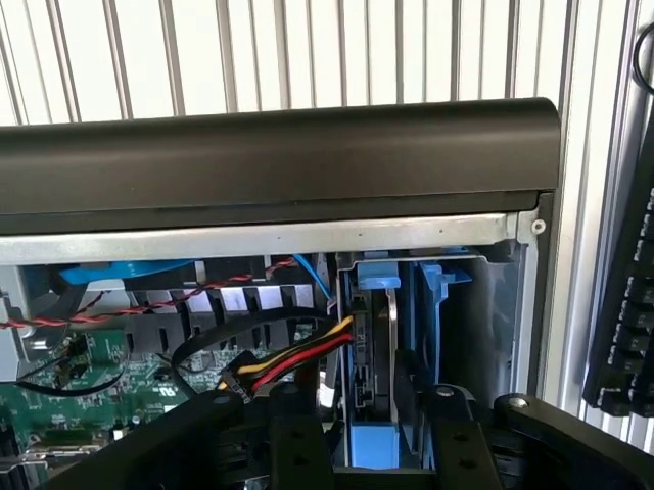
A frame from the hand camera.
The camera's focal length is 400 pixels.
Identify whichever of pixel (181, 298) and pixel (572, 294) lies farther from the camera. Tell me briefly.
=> Of the two, pixel (181, 298) and pixel (572, 294), the farther is pixel (572, 294).
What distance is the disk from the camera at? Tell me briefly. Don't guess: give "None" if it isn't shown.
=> The camera sees the disk at a depth of 174 mm.
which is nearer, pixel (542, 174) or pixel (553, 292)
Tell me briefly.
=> Out of pixel (542, 174) and pixel (553, 292), closest to the camera is pixel (542, 174).
